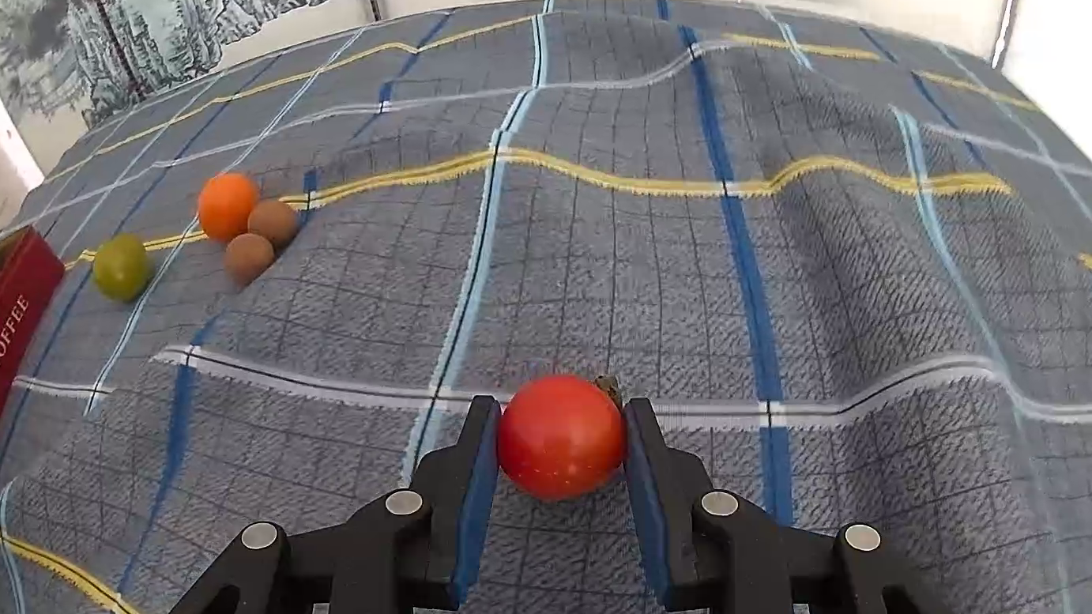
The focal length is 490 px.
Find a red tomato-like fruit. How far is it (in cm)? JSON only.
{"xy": [562, 438], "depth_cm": 10.2}
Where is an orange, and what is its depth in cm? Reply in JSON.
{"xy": [224, 202], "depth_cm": 19.9}
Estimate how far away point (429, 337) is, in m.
0.165
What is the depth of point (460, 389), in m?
0.150
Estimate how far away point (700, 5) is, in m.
0.384
